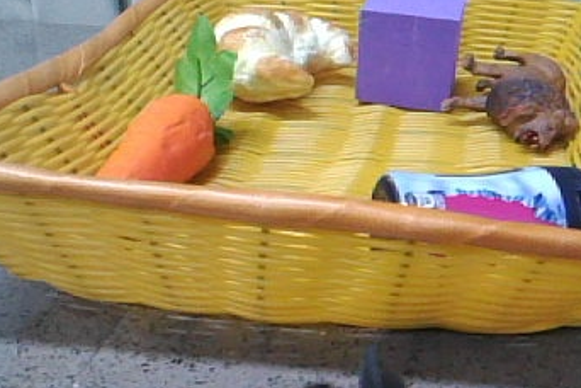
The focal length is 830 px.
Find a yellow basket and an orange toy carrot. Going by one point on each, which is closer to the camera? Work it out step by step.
Yellow basket: pixel (279, 235), depth ≈ 25.7 cm
Orange toy carrot: pixel (169, 142), depth ≈ 38.5 cm
Comparison: 25.7 < 38.5
Closer to the camera: yellow basket
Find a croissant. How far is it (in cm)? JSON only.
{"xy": [282, 46], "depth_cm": 50.6}
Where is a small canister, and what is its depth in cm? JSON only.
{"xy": [558, 196], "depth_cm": 29.6}
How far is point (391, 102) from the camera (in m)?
0.524
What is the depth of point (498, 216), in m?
0.288
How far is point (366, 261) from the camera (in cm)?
26.1
